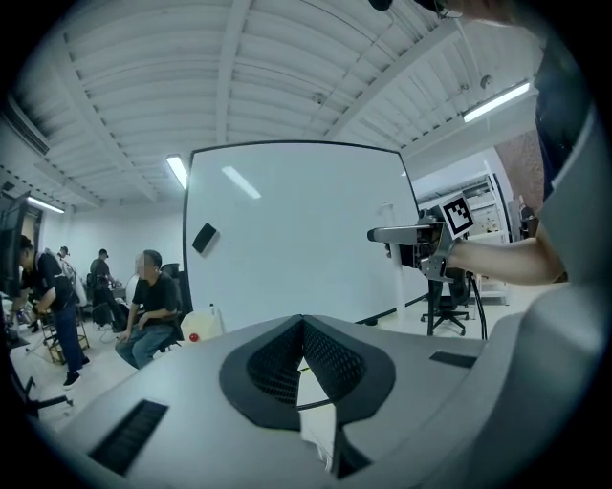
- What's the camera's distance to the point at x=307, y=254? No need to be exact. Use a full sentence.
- The distance from the camera to the point at x=307, y=254 comes out to 571 mm.
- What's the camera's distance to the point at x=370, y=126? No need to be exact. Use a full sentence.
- The distance from the camera to the point at x=370, y=126 comes out to 1792 mm.
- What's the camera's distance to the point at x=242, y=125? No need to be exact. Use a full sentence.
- The distance from the camera to the point at x=242, y=125 comes out to 1578 mm.
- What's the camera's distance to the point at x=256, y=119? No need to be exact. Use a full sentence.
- The distance from the camera to the point at x=256, y=119 comes out to 1538 mm.
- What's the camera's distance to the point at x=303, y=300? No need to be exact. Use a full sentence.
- The distance from the camera to the point at x=303, y=300 comes out to 544 mm.
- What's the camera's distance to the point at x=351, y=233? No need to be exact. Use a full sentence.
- The distance from the camera to the point at x=351, y=233 comes out to 615 mm.
